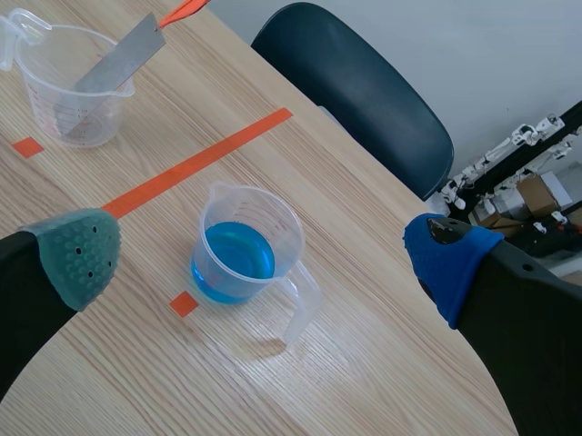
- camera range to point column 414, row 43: 51.9in
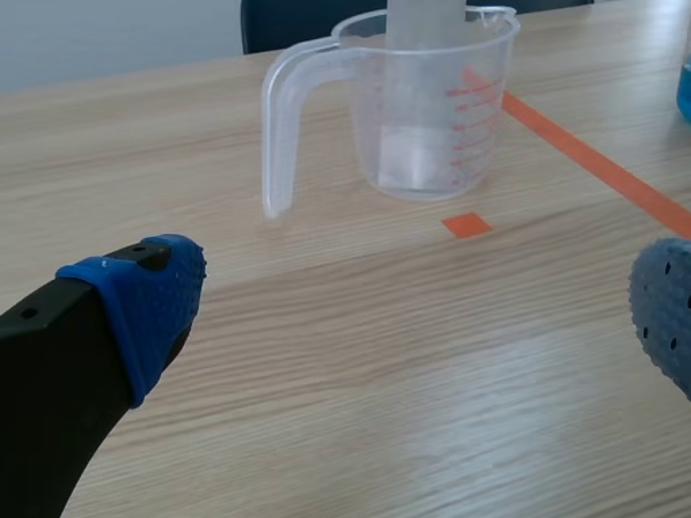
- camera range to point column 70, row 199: 13.3in
